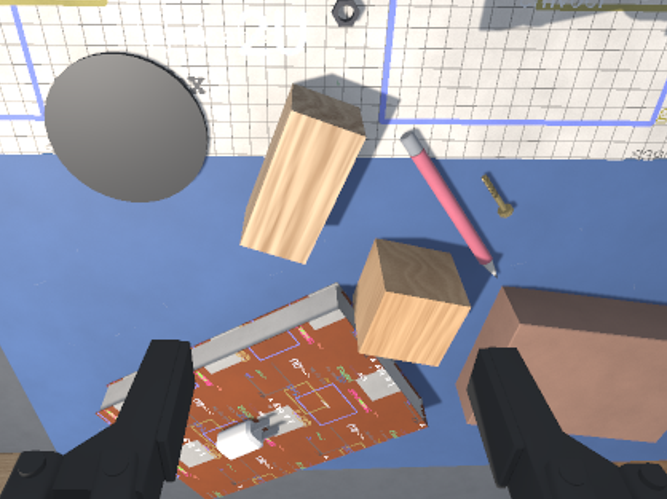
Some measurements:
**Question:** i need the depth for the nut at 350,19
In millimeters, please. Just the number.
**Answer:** 274

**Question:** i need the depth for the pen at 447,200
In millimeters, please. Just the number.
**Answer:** 340

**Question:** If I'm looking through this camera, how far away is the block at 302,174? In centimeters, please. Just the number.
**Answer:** 28.7

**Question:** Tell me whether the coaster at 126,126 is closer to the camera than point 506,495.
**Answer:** Yep.

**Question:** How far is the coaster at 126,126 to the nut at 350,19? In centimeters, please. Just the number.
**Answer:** 14.3

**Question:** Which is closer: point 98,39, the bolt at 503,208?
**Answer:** point 98,39

